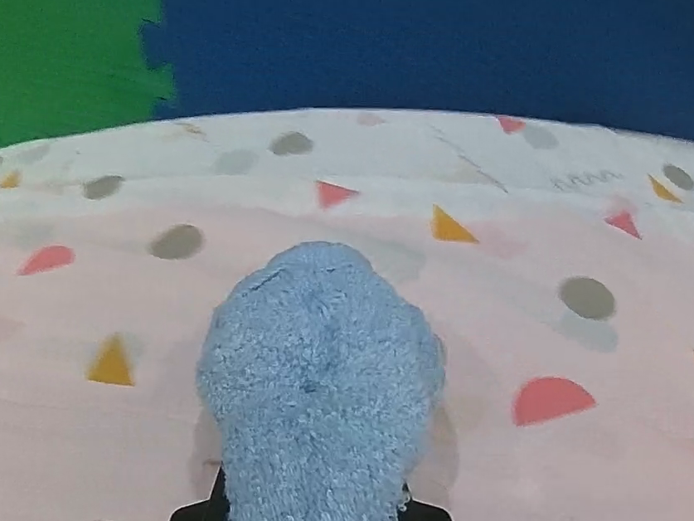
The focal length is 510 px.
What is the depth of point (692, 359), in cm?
20.1
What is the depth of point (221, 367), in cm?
10.9
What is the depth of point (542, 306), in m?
0.231
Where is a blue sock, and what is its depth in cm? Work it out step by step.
Position in the image: (313, 433)
Edge pixels: (221, 456), (425, 443)
Size in pixels = sqrt((425 - 221)^2 + (456 - 443)^2) = 204 px
Physical size ≈ 4.0 cm
Depth = focal length * physical size / size in pixels = 510 * 4.0 / 204 = 10.0 cm
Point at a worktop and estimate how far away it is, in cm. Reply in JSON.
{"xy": [686, 474], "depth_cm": 16.2}
